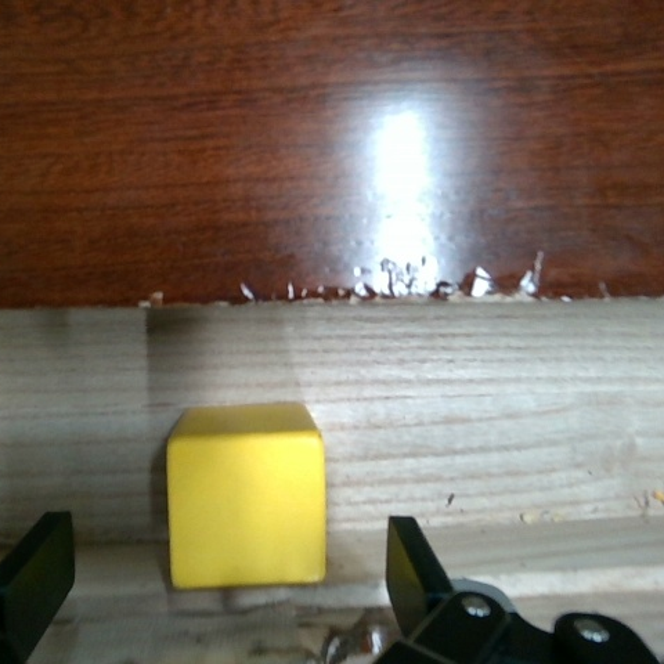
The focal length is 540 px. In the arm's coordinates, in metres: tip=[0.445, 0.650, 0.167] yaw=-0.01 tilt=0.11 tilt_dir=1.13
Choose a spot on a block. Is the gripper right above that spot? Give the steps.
Block: pixel (245, 494)
Where the gripper would land: (235, 523)
Error right in the image: about 0.003 m
Error up in the image: about 0.010 m
Image right, in the arm's axes = (cos(yaw), sin(yaw)) = (cos(-0.01), sin(-0.01)) = (1.000, -0.010)
Image up, in the arm's axes = (-sin(yaw), cos(yaw)) = (0.010, 1.000)
Move = error right * image right + error up * image up = 0.003 * (1.000, -0.010) + 0.010 * (0.010, 1.000) = (0.003, 0.010) m
Goal = tip + move = (0.445, 0.650) + (0.003, 0.010) = (0.448, 0.660) m
Distance to move = sqrt(0.003^2 + 0.010^2) = 0.010 m
Lined up (within 0.02 m)? 0.010 < 0.02, so yes
